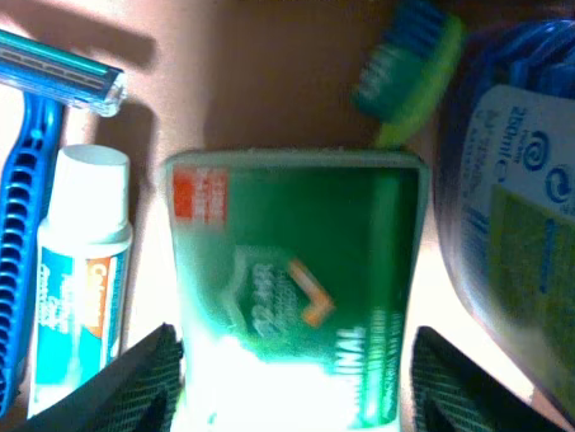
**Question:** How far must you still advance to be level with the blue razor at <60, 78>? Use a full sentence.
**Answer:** Only counting the approach direction, the blue razor at <60, 78> is forward of the fingertip plane by 2.0 cm.

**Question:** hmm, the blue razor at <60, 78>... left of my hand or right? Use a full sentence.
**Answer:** To bring the tool in line with the blue razor at <60, 78>, nudge it left.

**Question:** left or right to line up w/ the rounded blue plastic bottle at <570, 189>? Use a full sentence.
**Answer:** With the gripper as reference, the rounded blue plastic bottle at <570, 189> sits to the right.

